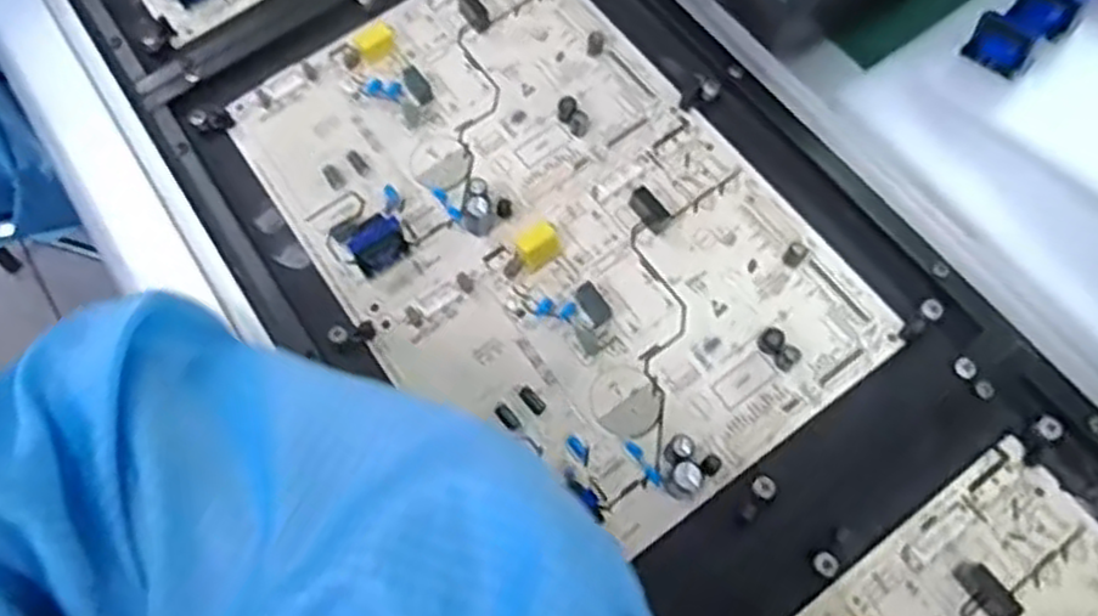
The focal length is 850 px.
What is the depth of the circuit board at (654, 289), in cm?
37.9
